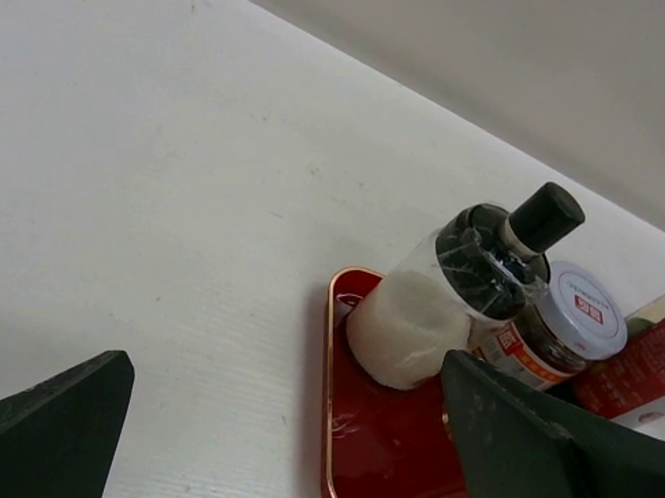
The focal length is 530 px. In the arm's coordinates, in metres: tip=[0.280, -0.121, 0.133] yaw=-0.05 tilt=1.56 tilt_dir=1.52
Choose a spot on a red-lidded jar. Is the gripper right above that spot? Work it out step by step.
Red-lidded jar: at (574, 326)
Spot straight below the gripper: (158, 493)
Gap right in the picture ≈ 0.180 m
Gap up in the picture ≈ 0.086 m
Picture right, in the arm's axes = (cos(yaw), sin(yaw)) = (cos(-0.05), sin(-0.05)) = (0.999, -0.050)
Picture up, in the arm's axes = (-sin(yaw), cos(yaw)) = (0.050, 0.999)
Move = gap right × picture right + gap up × picture up = 0.180 × (0.999, -0.050) + 0.086 × (0.050, 0.999) = (0.184, 0.077) m
Target = tip + move = (0.280, -0.121) + (0.184, 0.077) = (0.464, -0.044) m
Length of the move = √(0.184² + 0.077²) = 0.199 m
Lined up (within 0.02 m)? 0.199 ≥ 0.02, so no
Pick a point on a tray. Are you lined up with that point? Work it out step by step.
Tray: at (391, 476)
Spot straight below the gripper: (158, 493)
Gap right in the picture ≈ 0.124 m
Gap up in the picture ≈ 0.027 m
Picture right, in the arm's axes = (cos(yaw), sin(yaw)) = (cos(-0.05), sin(-0.05)) = (0.999, -0.050)
Picture up, in the arm's axes = (-sin(yaw), cos(yaw)) = (0.050, 0.999)
Move = gap right × picture right + gap up × picture up = 0.124 × (0.999, -0.050) + 0.027 × (0.050, 0.999) = (0.125, 0.021) m
Target = tip + move = (0.280, -0.121) + (0.125, 0.021) = (0.405, -0.100) m
Length of the move = √(0.125² + 0.021²) = 0.127 m
Lined up (within 0.02 m)? 0.127 ≥ 0.02, so no
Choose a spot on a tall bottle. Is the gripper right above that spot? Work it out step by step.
Tall bottle: at (477, 269)
Spot straight below the gripper: (158, 493)
Gap right in the picture ≈ 0.105 m
Gap up in the picture ≈ 0.088 m
Picture right, in the arm's axes = (cos(yaw), sin(yaw)) = (cos(-0.05), sin(-0.05)) = (0.999, -0.050)
Picture up, in the arm's axes = (-sin(yaw), cos(yaw)) = (0.050, 0.999)
Move = gap right × picture right + gap up × picture up = 0.105 × (0.999, -0.050) + 0.088 × (0.050, 0.999) = (0.109, 0.083) m
Target = tip + move = (0.280, -0.121) + (0.109, 0.083) = (0.389, -0.038) m
Length of the move = √(0.109² + 0.083²) = 0.137 m
Lined up (within 0.02 m)? 0.137 ≥ 0.02, so no
